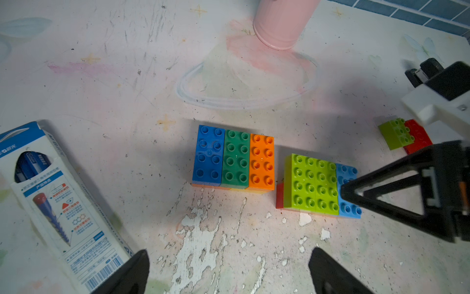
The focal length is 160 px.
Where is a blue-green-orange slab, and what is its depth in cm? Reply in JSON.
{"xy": [234, 158], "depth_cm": 19.5}
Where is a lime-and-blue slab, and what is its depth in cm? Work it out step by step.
Pixel: (312, 186)
Endpoints: (319, 213), (327, 161)
Span in pixels = √((327 - 319)² + (213 - 161)²) = 53 px
True span ≈ 6.5 cm
Depth = focal length × true span / span in pixels = 160 × 6.5 / 53 = 19.6 cm
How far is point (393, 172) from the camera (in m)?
0.15
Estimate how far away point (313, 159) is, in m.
0.21
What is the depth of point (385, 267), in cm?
23.8
